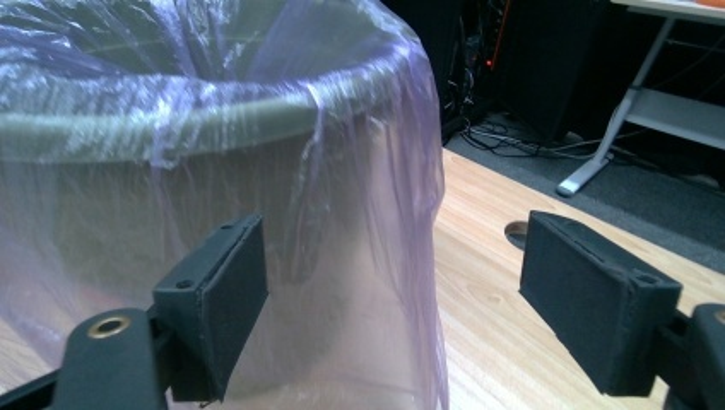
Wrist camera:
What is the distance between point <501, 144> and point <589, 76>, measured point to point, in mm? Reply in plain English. The actual distance between point <501, 144> and point <589, 76> is close to 476 mm.
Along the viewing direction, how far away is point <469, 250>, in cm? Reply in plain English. The distance from the camera to point <469, 250> is 34.8 cm.
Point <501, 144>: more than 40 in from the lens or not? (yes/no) yes
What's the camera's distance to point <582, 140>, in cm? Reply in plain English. The distance between the lens and point <582, 140> is 179.9 cm.
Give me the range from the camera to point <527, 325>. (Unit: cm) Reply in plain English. The range from the camera to point <527, 325> is 28.5 cm.
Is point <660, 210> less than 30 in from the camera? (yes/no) no
